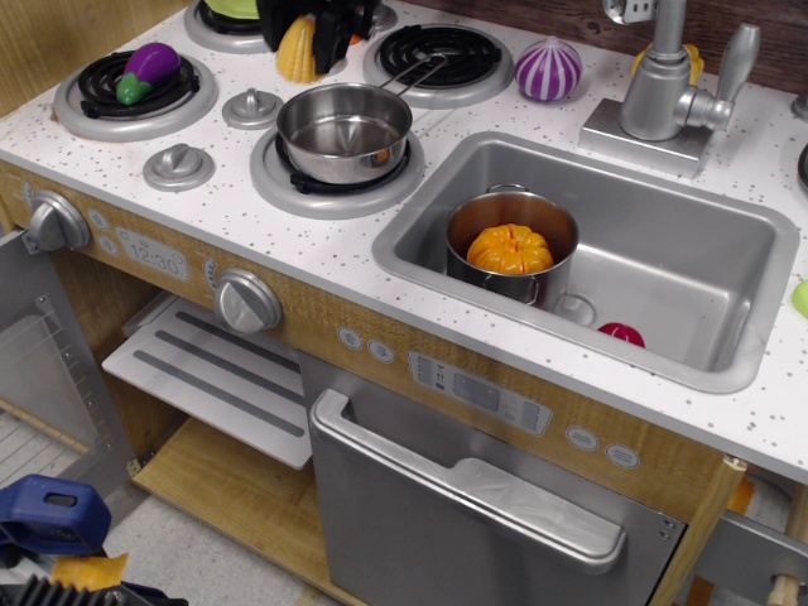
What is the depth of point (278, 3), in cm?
50.2
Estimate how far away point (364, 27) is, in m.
0.480
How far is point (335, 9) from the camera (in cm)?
47.9
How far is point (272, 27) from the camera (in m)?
0.510
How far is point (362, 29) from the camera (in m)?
0.481
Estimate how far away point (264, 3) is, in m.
0.495
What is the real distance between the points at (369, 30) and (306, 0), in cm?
4.7
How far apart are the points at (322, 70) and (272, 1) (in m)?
0.052
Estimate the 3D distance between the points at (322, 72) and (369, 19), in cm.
5.5
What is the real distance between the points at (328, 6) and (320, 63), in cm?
3.8
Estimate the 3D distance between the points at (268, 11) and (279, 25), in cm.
1.9
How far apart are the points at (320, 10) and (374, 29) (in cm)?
3.7
